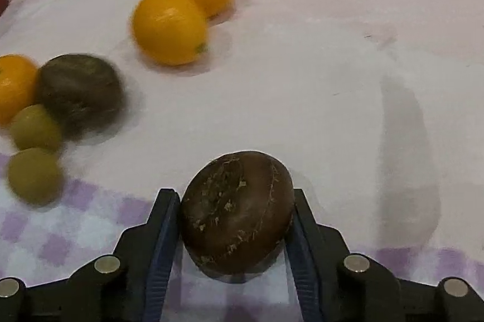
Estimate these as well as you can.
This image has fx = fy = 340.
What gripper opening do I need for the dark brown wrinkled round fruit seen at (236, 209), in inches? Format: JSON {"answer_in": 1.4}
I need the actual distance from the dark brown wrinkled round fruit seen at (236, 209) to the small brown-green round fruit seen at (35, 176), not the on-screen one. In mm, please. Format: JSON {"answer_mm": 81}
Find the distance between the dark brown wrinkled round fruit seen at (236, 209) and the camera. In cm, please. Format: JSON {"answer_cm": 9.4}
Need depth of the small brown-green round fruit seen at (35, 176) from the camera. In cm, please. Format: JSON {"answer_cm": 11.7}
